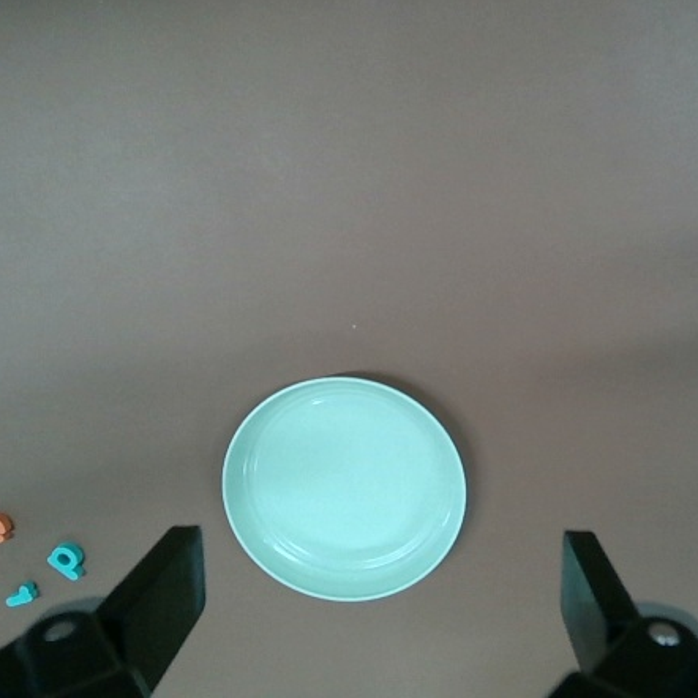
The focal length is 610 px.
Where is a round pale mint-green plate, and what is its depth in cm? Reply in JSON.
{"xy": [346, 485], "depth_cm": 51.3}
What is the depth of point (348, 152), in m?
0.459
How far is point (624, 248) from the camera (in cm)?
46.5
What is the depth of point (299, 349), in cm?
49.4
